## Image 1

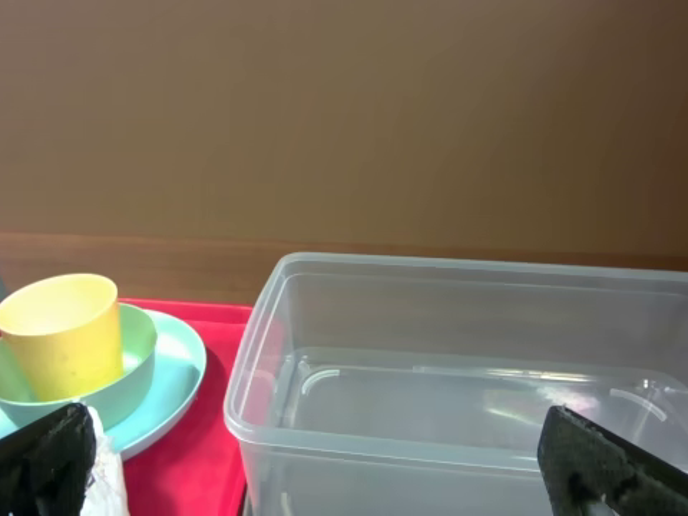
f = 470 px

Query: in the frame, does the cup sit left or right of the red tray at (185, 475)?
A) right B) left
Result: B)
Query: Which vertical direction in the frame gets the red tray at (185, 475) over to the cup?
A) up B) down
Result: A)
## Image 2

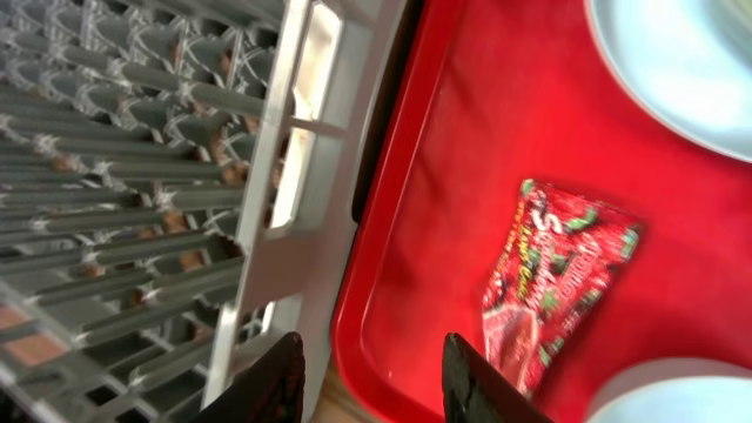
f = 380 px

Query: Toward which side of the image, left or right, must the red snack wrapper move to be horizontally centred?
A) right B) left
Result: B)
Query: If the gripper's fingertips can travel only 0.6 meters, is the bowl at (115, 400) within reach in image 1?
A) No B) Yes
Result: B)
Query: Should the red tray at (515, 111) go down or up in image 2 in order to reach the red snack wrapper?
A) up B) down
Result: B)
